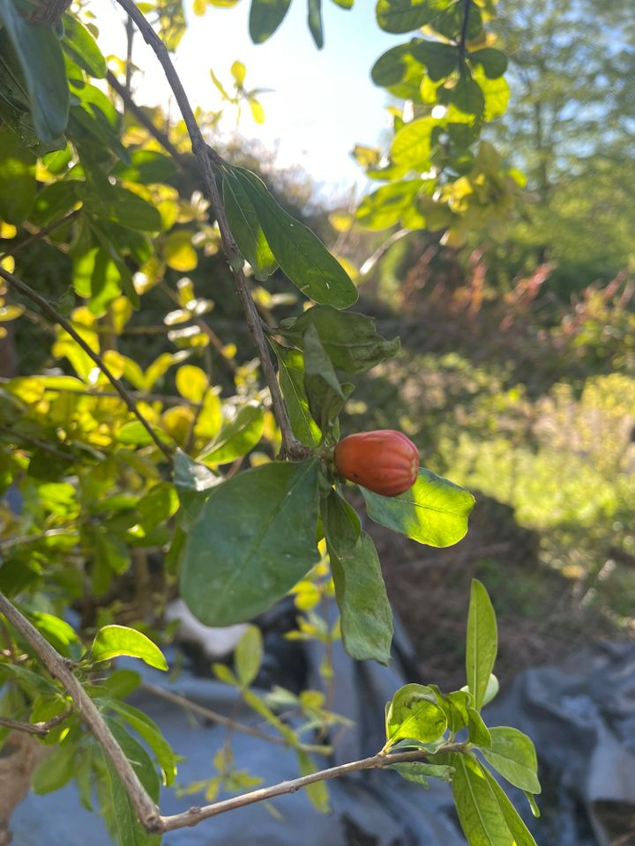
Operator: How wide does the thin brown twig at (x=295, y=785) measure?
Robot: Measured across, the thin brown twig at (x=295, y=785) comes to 0.1 inches.
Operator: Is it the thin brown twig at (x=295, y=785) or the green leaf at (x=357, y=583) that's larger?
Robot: In the comparison of the thin brown twig at (x=295, y=785) and the green leaf at (x=357, y=583), the larger is the thin brown twig.
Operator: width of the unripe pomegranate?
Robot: A grasp on the unripe pomegranate requires a jaw opening of about 0.7 inches.
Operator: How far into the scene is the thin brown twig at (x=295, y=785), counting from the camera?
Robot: The depth of the thin brown twig at (x=295, y=785) is 12.7 inches.
